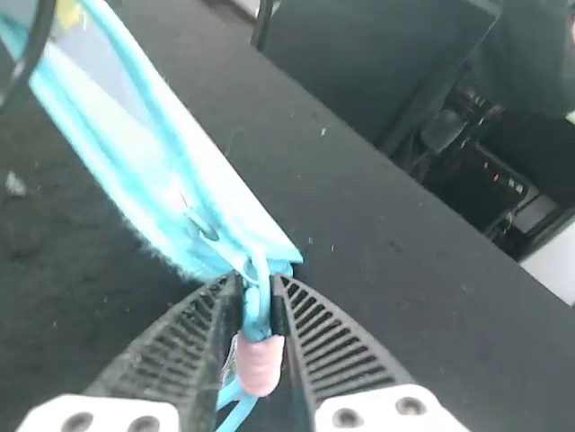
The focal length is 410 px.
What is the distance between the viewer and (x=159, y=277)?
0.835ft

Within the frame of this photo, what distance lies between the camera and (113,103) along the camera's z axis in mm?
140

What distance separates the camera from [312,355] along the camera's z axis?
0.310 ft

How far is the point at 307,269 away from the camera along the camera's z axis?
30.3 centimetres

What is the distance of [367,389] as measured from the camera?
0.084 meters

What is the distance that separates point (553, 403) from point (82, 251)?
347mm

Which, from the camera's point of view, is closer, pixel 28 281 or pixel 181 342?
pixel 181 342

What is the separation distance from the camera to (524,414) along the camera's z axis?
28.3 centimetres

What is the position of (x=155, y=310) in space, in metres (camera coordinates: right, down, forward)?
(-0.074, 0.056, 0.239)

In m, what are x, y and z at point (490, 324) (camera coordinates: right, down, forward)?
(0.169, 0.090, 0.331)

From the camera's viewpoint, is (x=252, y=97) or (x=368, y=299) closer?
(x=368, y=299)

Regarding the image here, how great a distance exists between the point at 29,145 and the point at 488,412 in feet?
1.215

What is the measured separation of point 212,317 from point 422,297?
0.843 feet

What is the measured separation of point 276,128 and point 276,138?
0.017 m

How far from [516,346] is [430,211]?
0.143m

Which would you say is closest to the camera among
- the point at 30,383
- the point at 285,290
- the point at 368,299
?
the point at 285,290

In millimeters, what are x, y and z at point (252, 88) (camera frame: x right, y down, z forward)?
(-33, -140, 458)

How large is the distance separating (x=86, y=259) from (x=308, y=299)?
180mm

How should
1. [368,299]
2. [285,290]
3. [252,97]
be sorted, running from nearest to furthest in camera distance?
[285,290], [368,299], [252,97]

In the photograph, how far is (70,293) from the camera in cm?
22.9

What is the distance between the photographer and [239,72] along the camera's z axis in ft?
1.556

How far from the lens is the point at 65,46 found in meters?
0.136

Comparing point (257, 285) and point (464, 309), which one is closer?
point (257, 285)
